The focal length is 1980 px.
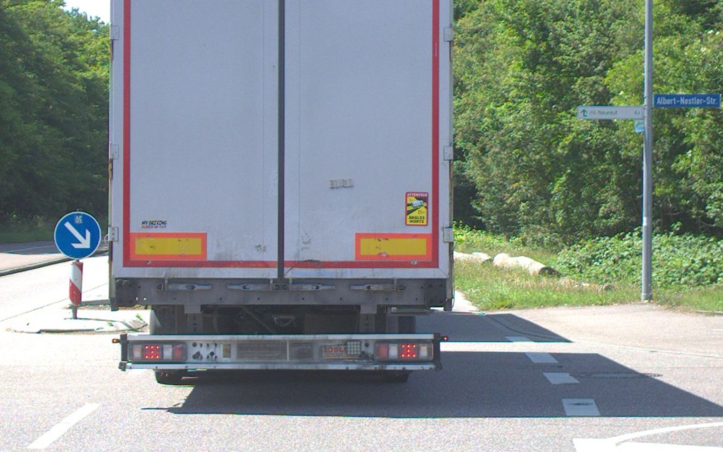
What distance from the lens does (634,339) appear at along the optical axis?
77.7 ft

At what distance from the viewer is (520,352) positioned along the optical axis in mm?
21989

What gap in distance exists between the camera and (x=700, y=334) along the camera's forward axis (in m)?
24.2

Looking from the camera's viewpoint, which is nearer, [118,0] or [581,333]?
[118,0]

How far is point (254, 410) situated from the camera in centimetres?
1498

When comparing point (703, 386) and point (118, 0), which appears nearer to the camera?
point (118, 0)

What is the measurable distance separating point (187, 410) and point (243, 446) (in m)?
2.31

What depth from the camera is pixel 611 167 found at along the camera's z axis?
2354 inches

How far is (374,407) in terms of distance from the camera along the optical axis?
15.0m

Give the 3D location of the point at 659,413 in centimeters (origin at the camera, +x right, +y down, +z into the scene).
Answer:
(223, 139, 1486)

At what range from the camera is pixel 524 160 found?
62.5 metres

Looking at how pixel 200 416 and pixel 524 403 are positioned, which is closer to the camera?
pixel 200 416

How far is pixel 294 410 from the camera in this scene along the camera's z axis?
589 inches

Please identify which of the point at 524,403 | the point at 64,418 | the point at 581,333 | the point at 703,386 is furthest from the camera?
the point at 581,333

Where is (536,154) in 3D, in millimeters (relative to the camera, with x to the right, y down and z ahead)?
(5472, -2218, 62179)

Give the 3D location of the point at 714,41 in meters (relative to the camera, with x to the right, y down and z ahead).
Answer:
(7.19, -3.73, 40.58)

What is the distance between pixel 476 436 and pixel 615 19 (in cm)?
3955

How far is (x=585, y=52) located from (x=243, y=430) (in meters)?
40.6

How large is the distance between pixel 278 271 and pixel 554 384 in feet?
14.2

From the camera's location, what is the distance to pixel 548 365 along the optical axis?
2018 cm

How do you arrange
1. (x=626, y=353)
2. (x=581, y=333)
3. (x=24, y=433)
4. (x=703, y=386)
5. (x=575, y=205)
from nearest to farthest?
1. (x=24, y=433)
2. (x=703, y=386)
3. (x=626, y=353)
4. (x=581, y=333)
5. (x=575, y=205)

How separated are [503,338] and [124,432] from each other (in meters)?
11.2

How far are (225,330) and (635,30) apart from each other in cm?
3025
